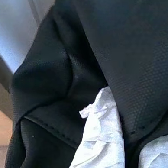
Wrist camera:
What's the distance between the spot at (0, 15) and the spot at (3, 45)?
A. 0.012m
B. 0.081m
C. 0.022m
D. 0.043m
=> B.
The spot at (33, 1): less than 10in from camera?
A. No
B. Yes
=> A.
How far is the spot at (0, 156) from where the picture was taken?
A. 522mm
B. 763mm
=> B.
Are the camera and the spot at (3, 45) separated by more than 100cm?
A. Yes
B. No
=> B.
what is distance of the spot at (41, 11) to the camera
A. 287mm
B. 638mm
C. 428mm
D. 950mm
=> C.
